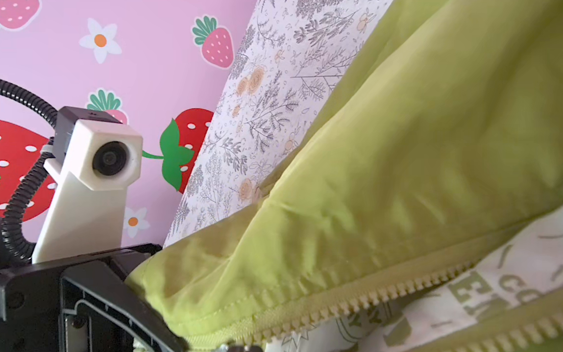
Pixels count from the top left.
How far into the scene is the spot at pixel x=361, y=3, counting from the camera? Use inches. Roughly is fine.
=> Roughly 13 in from the viewpoint.
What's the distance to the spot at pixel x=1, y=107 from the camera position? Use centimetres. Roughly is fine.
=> Somewhere near 47 cm.
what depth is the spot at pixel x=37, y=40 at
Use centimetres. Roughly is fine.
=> The depth is 48 cm.
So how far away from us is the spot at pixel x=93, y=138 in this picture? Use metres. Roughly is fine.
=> 0.16 m or so.
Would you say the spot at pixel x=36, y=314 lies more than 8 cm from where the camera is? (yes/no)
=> yes
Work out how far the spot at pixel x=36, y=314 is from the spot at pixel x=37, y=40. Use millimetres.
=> Straight line: 493 mm.
